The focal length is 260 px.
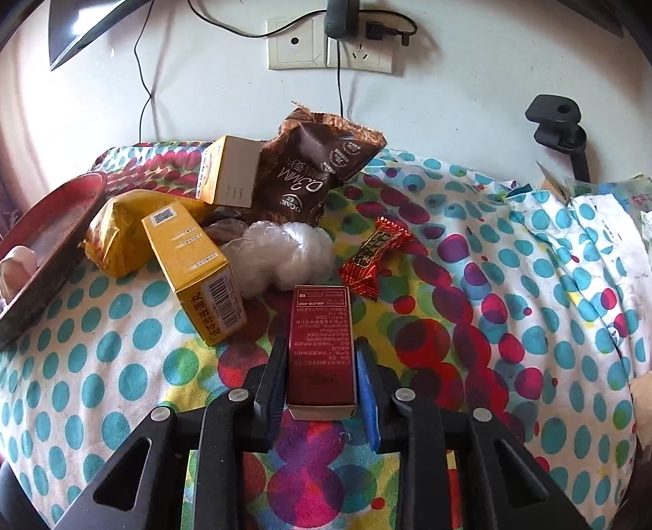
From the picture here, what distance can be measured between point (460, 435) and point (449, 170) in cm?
33.2

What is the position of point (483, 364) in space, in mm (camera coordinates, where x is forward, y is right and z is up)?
(127, 93, -57)

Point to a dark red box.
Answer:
(321, 338)

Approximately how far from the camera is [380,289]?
0.168 m

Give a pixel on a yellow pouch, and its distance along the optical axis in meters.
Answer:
(118,231), 0.143 meters

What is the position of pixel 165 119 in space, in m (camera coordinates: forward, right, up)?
(0.377, -0.304, 0.285)

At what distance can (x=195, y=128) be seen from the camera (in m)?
0.386

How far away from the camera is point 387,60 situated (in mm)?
252

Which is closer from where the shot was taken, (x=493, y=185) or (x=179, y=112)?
(x=493, y=185)

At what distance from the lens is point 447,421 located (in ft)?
0.217

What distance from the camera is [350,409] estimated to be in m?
0.093

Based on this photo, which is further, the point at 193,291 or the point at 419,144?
the point at 419,144

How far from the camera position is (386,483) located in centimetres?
8.6

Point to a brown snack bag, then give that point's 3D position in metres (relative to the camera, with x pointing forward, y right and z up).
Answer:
(308, 172), at (0.197, -0.013, 0.073)

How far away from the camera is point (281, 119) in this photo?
1.158 ft

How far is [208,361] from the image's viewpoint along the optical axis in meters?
0.130

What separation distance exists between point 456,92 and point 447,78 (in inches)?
0.90

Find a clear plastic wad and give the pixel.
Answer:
[284,252]

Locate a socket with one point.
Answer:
[330, 44]

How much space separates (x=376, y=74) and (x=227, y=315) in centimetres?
33.6

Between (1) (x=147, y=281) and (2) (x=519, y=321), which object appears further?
(1) (x=147, y=281)

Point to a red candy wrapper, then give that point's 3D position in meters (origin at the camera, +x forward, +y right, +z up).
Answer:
(376, 257), at (0.163, 0.031, 0.005)

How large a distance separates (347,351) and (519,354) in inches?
4.67
